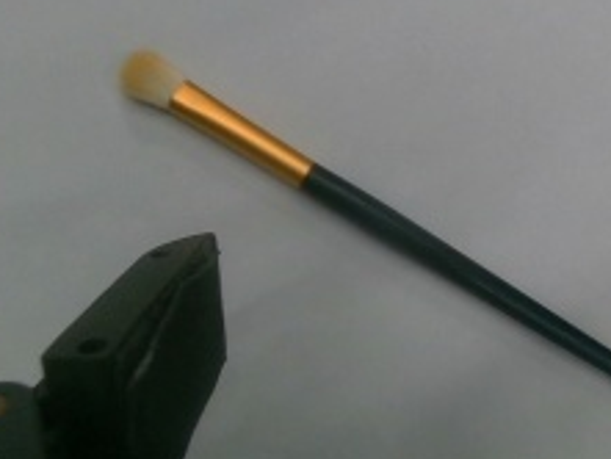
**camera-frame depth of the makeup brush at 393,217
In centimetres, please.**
14.6 centimetres

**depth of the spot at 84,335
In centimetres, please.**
7.2 centimetres

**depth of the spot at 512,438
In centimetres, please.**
14.1 centimetres

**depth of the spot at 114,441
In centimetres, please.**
6.8 centimetres

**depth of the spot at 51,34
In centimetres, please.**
15.1 centimetres

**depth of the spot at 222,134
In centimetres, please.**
14.6 centimetres

